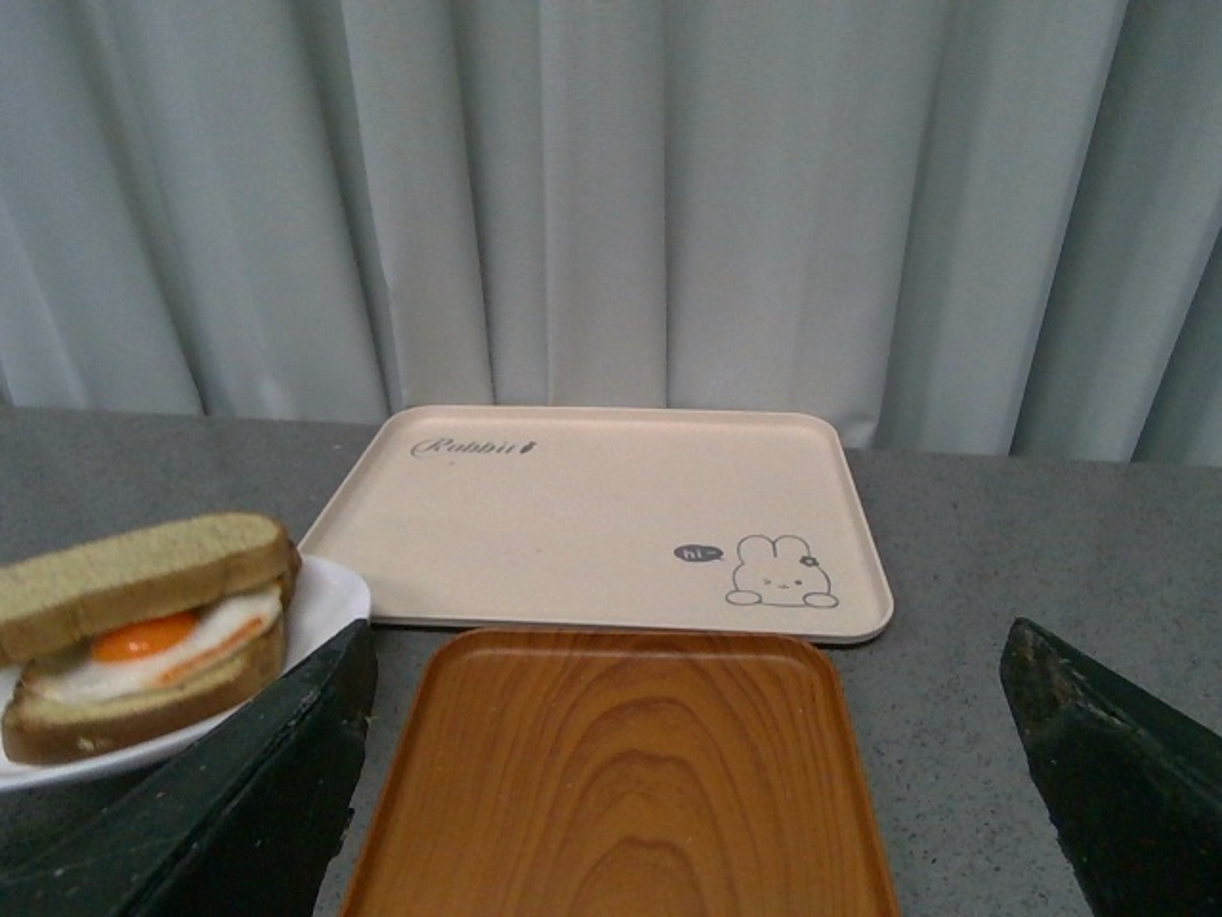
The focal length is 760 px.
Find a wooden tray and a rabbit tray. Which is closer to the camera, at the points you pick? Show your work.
Wooden tray: at (611, 784), depth ≈ 35.7 cm
Rabbit tray: at (590, 518), depth ≈ 54.3 cm
Depths: 35.7 < 54.3
Closer to the camera: wooden tray
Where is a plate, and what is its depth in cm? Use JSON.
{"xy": [340, 591], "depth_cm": 42.3}
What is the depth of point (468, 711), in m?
0.39
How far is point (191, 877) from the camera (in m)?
0.06
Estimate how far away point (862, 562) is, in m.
0.50
